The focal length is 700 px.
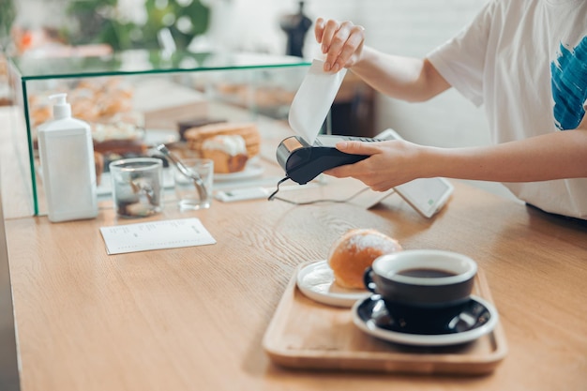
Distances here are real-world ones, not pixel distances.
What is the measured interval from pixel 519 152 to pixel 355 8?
2.99 meters

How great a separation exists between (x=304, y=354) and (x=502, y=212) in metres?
0.82

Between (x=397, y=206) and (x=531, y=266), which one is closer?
(x=531, y=266)

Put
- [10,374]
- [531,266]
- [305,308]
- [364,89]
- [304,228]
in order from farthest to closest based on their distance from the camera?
[364,89], [10,374], [304,228], [531,266], [305,308]

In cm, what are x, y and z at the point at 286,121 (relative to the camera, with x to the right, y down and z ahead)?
(-2, -21, 201)

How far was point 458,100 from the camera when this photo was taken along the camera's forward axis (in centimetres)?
323

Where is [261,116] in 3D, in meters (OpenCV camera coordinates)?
(-0.10, -0.24, 2.11)

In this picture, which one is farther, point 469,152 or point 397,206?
point 397,206

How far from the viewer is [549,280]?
3.59ft

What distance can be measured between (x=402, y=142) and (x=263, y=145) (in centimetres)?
79

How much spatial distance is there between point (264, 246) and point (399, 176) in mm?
288

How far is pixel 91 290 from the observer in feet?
3.57

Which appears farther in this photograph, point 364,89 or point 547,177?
point 364,89

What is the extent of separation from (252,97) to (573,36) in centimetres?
102

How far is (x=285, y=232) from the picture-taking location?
1.38 meters

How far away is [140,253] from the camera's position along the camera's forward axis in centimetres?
125

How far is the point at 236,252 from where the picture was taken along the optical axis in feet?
4.12

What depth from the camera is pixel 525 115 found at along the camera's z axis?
4.78 ft

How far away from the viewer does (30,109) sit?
160 centimetres

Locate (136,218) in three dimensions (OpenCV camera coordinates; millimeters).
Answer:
(-335, 48, 1481)

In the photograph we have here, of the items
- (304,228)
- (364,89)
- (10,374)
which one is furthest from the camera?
(364,89)

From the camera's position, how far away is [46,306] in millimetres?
1035

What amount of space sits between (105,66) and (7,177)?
16.7 inches
